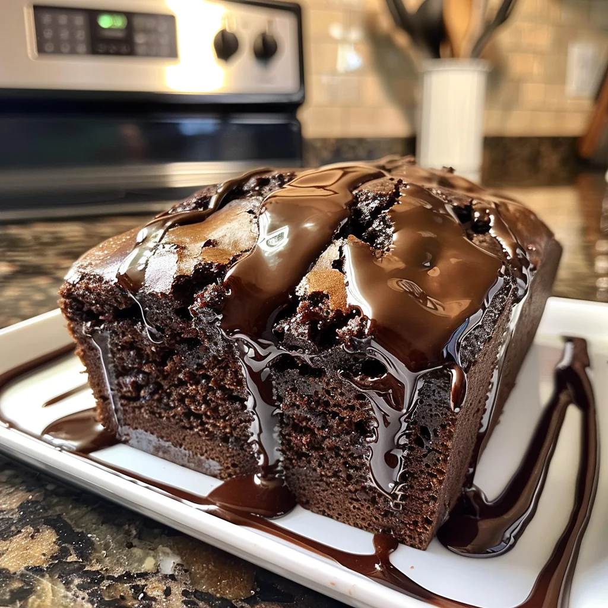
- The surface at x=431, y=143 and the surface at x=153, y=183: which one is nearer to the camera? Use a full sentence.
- Between the surface at x=153, y=183 and the surface at x=431, y=143, the nearer to the camera turns out to be the surface at x=153, y=183.
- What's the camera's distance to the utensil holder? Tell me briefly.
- The depth of the utensil holder is 110.6 cm.
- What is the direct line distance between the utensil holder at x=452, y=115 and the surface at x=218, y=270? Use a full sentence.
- As the crow flies, the utensil holder at x=452, y=115 to the surface at x=218, y=270 is 77.7 cm.
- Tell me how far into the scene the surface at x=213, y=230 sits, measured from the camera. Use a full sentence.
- From the lens, the surface at x=213, y=230 is about 43.9 cm away.
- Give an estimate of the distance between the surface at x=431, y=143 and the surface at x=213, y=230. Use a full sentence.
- A string stretched from the surface at x=431, y=143 to the surface at x=213, y=230 would measure 75.6 cm.
